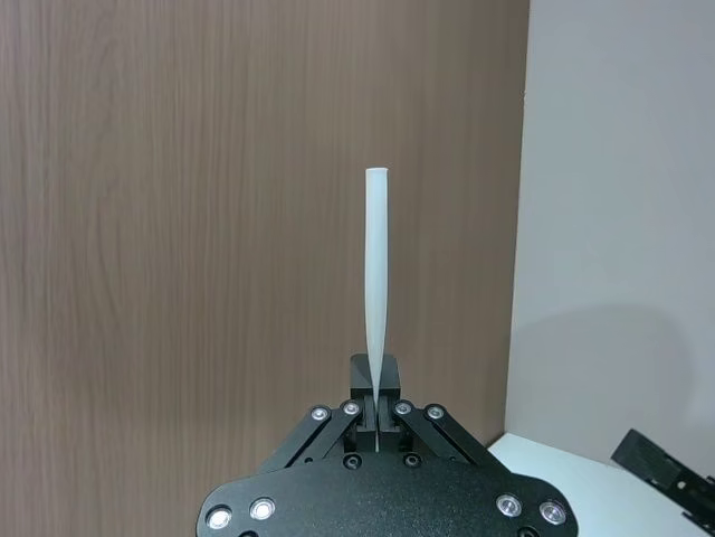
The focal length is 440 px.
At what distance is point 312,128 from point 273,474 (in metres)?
0.32

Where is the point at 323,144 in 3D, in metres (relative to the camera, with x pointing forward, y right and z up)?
(0.397, -0.030, 0.113)

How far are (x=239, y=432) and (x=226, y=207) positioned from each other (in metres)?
0.18

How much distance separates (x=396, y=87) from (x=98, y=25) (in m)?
0.29

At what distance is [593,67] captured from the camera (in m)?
0.66

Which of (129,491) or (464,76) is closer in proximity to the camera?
(129,491)

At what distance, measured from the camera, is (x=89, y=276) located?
260 millimetres

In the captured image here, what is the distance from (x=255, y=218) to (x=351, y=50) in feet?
0.63

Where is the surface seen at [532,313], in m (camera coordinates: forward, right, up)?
(0.750, 0.301, -0.074)

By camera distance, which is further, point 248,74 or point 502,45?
point 502,45

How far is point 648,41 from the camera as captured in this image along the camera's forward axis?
2.017 ft

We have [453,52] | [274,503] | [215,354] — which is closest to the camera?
[274,503]

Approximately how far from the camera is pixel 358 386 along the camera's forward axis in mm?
162

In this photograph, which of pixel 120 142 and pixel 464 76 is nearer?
pixel 120 142

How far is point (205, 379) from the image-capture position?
325 millimetres

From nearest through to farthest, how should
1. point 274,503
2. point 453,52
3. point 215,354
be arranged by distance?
1. point 274,503
2. point 215,354
3. point 453,52

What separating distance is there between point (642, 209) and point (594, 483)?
426 millimetres

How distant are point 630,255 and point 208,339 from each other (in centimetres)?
62.5

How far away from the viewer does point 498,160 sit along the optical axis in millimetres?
685

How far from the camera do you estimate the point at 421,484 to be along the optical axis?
0.11 meters

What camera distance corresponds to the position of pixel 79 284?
0.26 meters

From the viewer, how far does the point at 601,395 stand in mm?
699

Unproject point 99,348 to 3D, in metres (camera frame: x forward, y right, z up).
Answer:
(0.267, -0.157, -0.048)
